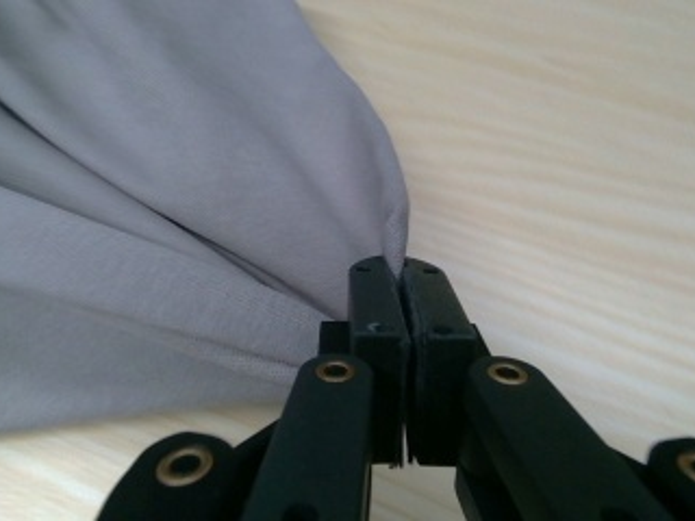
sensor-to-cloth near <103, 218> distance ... 0.170 meters.
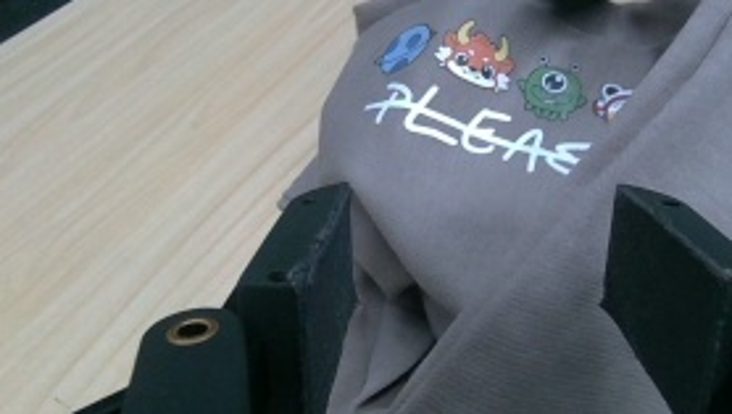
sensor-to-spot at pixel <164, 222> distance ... 0.254 meters.
